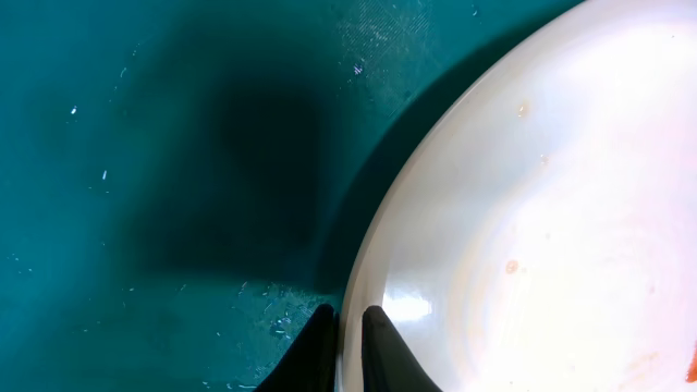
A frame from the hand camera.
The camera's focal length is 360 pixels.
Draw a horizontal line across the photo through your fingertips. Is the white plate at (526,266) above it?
yes
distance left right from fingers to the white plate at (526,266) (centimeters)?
right 5.4 centimeters
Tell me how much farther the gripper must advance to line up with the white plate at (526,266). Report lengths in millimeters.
about 16 millimeters
